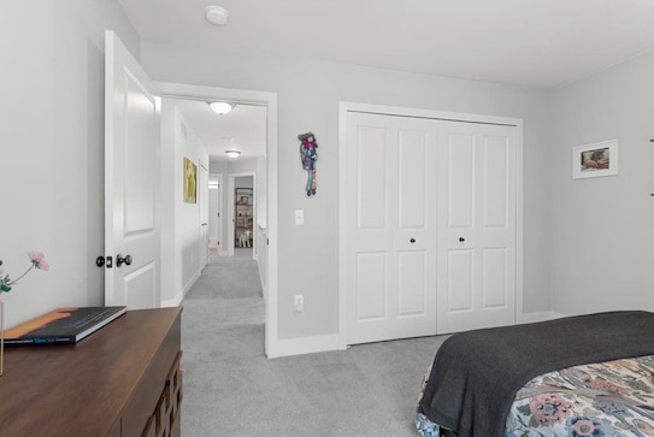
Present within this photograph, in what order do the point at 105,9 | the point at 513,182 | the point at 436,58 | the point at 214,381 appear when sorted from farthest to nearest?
the point at 513,182 → the point at 436,58 → the point at 214,381 → the point at 105,9

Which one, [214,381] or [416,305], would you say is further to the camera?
[416,305]

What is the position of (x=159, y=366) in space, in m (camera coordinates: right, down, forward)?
(-0.54, 0.48, 1.17)

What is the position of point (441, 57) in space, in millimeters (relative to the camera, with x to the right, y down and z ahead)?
(927, -1302, 2814)

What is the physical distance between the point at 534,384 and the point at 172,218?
3994mm

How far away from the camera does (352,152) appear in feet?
9.79

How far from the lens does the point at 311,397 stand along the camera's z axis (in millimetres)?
2180

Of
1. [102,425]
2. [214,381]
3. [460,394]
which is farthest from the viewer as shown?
[214,381]

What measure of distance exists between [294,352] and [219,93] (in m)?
2.09

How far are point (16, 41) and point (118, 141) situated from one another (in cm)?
58

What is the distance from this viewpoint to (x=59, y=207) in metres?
1.51

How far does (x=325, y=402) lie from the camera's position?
6.98 feet

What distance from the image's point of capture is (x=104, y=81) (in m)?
1.94

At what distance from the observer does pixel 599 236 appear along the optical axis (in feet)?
10.0

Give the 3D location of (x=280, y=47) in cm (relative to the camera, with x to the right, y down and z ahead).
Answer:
(-35, -130, 270)

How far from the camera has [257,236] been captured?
7.71 metres

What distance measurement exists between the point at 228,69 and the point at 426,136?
1.77 m

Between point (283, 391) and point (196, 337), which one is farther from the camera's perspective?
point (196, 337)

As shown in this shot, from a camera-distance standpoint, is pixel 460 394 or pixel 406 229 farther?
pixel 406 229

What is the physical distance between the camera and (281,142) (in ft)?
9.25

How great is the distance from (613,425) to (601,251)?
2.61m

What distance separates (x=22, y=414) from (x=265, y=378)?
1.86 metres

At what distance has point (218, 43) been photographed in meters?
2.63
